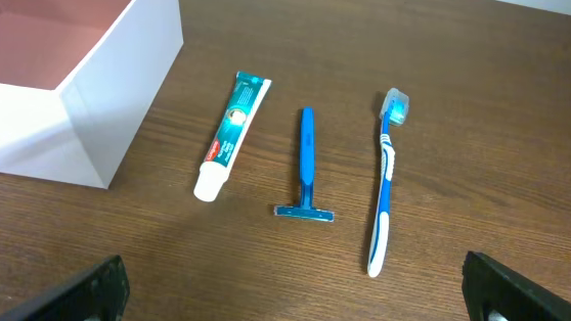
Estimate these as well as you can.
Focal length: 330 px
Measure how far point (234, 272) and point (346, 105) are from each other. Report lengths in m.

0.192 m

At what distance from the camera does point (372, 210) appear, in m?

0.258 m

what depth is point (27, 84) at
Report lengths in m.

0.291 m

Give me the depth of point (234, 272). Report lengths in m.

0.216 m

What is the depth separation between point (561, 315) and point (100, 0), the farther of the two, in m?

0.265 m

What's the range from the camera to point (346, 105), in m?

0.327 m

Estimate depth: point (519, 162). Report lengths in m.

0.310 m

